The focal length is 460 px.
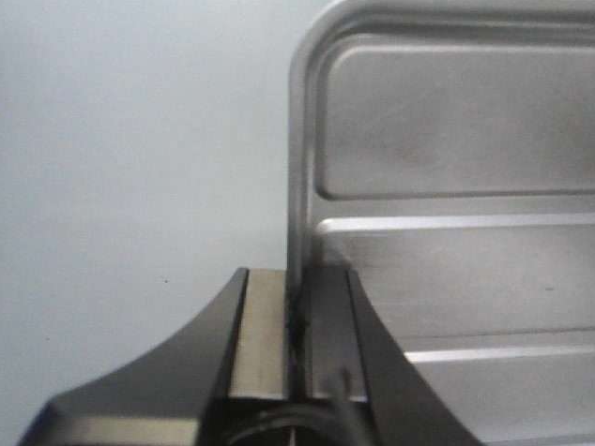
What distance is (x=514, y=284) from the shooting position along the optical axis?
0.444ft

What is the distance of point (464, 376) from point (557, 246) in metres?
0.048

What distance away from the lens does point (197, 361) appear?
0.075 m

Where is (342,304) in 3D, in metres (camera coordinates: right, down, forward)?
(0.010, 0.017, 0.101)

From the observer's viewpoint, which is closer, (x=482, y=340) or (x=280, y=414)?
(x=280, y=414)

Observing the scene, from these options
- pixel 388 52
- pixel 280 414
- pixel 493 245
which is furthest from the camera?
pixel 493 245

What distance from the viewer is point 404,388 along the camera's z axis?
2.88 inches

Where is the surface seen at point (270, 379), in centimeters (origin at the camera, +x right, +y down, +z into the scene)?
(-0.5, 2.7, 8.1)

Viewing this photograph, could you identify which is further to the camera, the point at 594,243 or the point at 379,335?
the point at 594,243

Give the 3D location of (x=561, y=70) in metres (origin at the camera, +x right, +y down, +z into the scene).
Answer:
(0.061, -0.036, 0.109)

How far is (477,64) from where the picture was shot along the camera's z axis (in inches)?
4.11

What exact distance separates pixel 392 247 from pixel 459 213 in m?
0.020

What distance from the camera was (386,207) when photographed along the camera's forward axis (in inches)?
4.66

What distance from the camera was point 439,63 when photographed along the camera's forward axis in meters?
0.103

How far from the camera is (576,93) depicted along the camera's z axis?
0.112m

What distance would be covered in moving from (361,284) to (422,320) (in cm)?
3.1

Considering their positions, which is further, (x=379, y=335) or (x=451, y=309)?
(x=451, y=309)

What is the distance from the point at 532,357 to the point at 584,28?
0.095 m

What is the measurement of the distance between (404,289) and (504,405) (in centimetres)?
5.6

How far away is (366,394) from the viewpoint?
7.3cm

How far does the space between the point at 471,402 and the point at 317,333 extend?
0.084m

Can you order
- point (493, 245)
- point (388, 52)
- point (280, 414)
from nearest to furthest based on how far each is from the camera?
point (280, 414) → point (388, 52) → point (493, 245)

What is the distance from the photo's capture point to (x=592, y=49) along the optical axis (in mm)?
107
